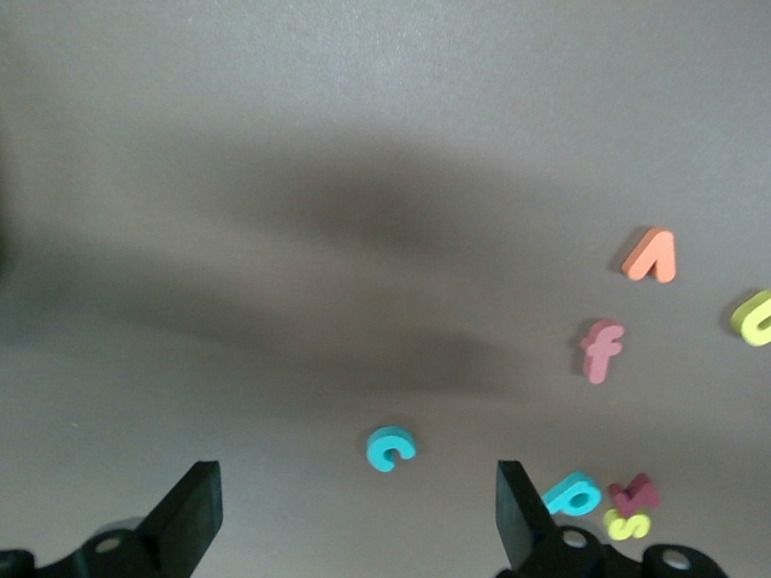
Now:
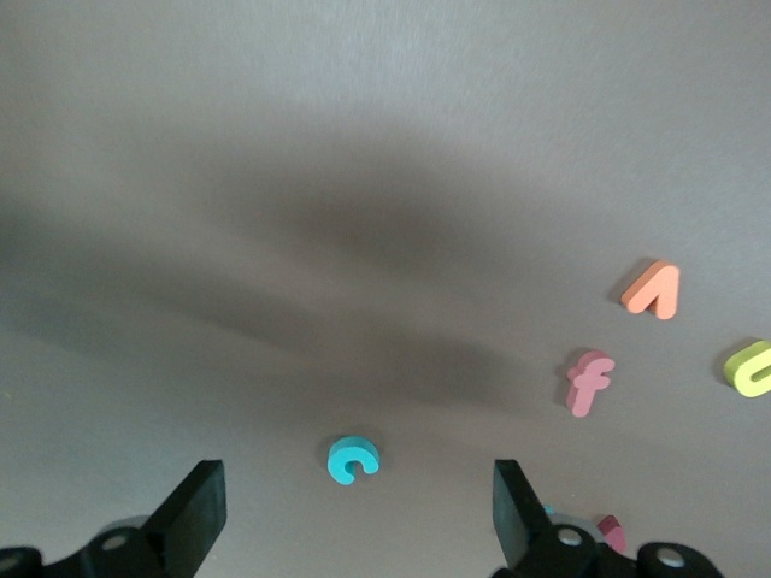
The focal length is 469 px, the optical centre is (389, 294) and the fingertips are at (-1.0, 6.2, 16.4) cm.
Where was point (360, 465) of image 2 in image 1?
[397, 452]
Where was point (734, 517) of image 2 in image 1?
[762, 461]
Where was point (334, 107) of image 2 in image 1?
[331, 127]
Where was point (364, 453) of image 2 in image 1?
[400, 441]
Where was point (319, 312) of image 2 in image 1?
[342, 313]
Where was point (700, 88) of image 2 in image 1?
[670, 62]
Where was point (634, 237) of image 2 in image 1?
[626, 209]
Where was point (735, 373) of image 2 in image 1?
[742, 325]
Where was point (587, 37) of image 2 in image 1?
[555, 31]
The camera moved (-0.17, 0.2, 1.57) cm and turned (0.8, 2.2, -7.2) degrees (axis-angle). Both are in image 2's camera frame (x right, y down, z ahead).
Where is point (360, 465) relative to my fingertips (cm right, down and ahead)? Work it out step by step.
Same point in image 1: (397, 452)
Lens distortion: small
Corrected for the turn = (397, 452) rotated by (-0.8, -2.2, 7.2) degrees = (359, 458)
Parallax in y = 458 - 465 = -7 px, too small to triangulate
Depth: about 23.8 cm
Right of the camera = (x - centre x) * depth / focal length = (360 - 389) * 23.8 / 469 = -1.5 cm
Down from the camera = (y - centre y) * depth / focal length = (465 - 294) * 23.8 / 469 = 8.7 cm
Offset = (right, down, depth) - fingertips = (-1.5, 8.7, 23.8) - (-1.0, 6.2, 16.4) = (-0.5, 2.5, 7.4) cm
If I closed now, would that point be between the fingertips? no
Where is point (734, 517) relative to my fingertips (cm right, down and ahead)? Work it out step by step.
Same point in image 1: (762, 461)
Lens distortion: small
Corrected for the turn = (762, 461) rotated by (-0.8, -2.2, 7.2) degrees = (712, 507)
Parallax in x = 712 - 734 = -22 px
Pixels from centre = 712 - 389 = 323 px
Depth = (focal length * move right - pixels from centre * move ahead) / parallax = (469 * (-0.17) - 323 * 1.57) / (-22) = (-79.73 - 507.11) / (-22) = -586.84 / (-22) = 26.7 cm
Right of the camera: about 19.9 cm
Down from the camera: about 12.8 cm
Offset = (right, down, depth) - fingertips = (19.9, 12.8, 26.7) - (-1.0, 6.2, 16.4) = (20.9, 6.6, 10.3) cm
If I closed now, would that point be between the fingertips? no
